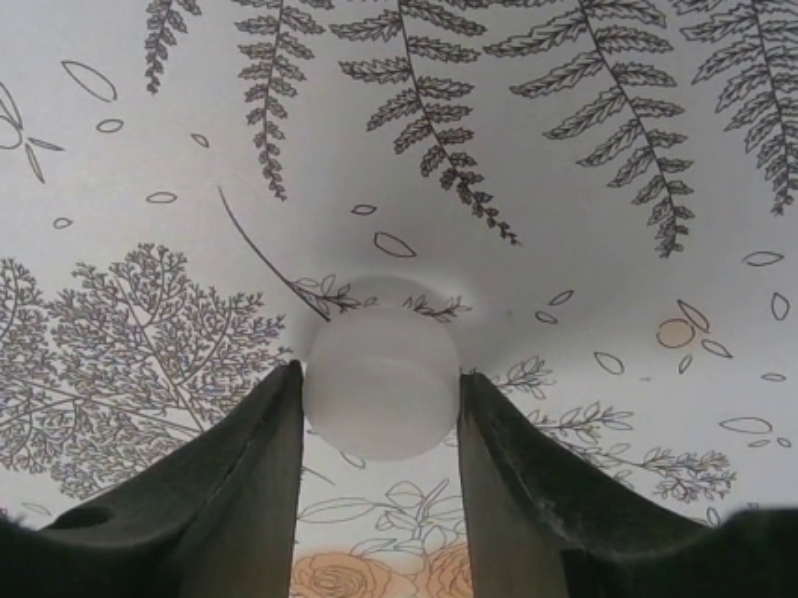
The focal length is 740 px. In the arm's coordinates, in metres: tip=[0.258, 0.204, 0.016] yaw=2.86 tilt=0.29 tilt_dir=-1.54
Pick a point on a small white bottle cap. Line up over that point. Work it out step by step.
Small white bottle cap: at (383, 382)
Spot straight below the gripper: (381, 383)
Gap right in the image ≈ 0.001 m
Gap up in the image ≈ 0.004 m
Image right, in the arm's axes = (cos(yaw), sin(yaw)) = (cos(2.86), sin(2.86)) = (-0.961, 0.278)
Image up, in the arm's axes = (-sin(yaw), cos(yaw)) = (-0.278, -0.961)
Move = gap right × image right + gap up × image up = 0.001 × (-0.961, 0.278) + 0.004 × (-0.278, -0.961) = (-0.002, -0.004) m
New position = tip + move = (0.258, 0.204) + (-0.002, -0.004) = (0.256, 0.200) m
Length of the move = √((-0.002)² + (-0.004)²) = 0.004 m
Lined up before moving (within 0.02 m)? 0.004 < 0.02, so yes
